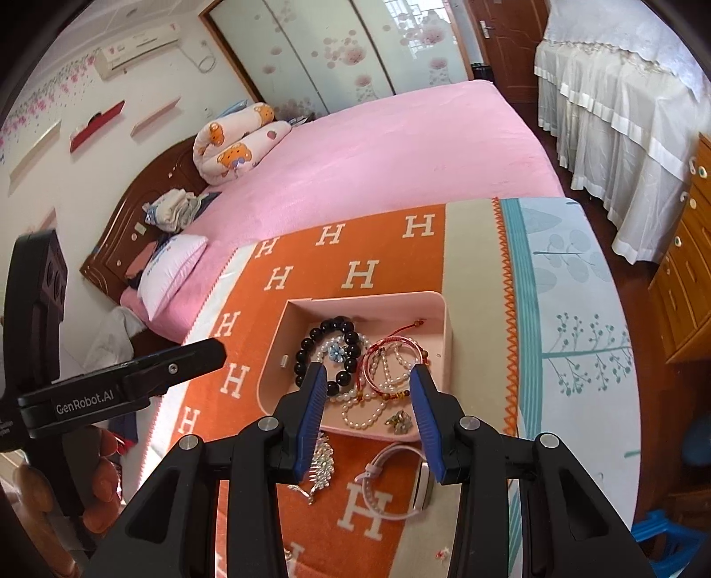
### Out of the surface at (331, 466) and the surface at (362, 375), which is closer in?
surface at (331, 466)

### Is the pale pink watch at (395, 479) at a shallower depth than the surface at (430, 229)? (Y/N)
Y

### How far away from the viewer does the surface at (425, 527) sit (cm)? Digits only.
16.5

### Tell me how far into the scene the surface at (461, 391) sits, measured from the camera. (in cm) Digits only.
22.5

